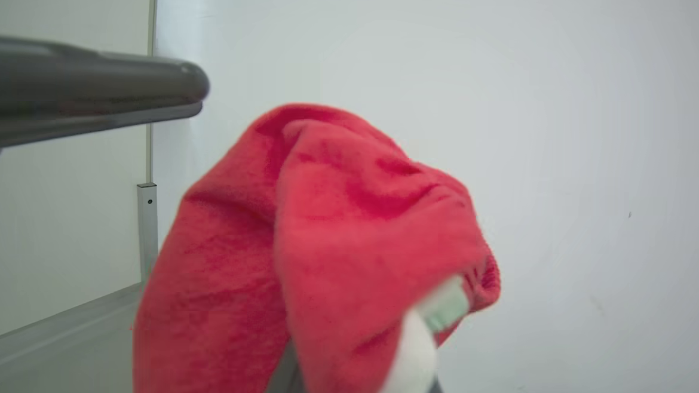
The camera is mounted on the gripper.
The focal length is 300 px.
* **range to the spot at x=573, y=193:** 16.0 inches
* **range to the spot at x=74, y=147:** 21.6 inches
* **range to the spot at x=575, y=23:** 14.9 inches
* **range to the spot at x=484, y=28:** 16.4 inches
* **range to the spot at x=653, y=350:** 16.1 inches
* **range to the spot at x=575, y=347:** 17.5 inches
